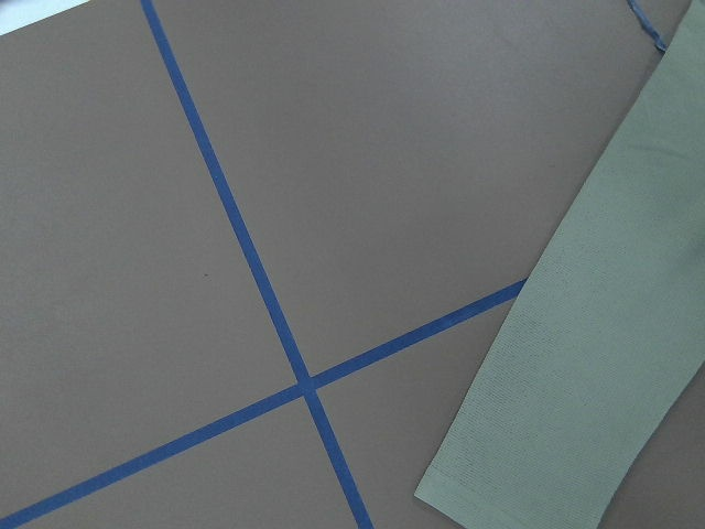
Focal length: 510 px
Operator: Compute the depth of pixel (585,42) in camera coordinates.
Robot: 45.2 cm.
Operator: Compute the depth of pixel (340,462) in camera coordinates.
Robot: 37.6 cm.
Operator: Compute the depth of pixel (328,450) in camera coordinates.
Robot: 37.8 cm.
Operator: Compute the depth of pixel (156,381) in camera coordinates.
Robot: 39.0 cm.
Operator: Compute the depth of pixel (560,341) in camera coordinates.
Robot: 39.3 cm.
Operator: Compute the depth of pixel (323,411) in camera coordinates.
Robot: 38.4 cm.
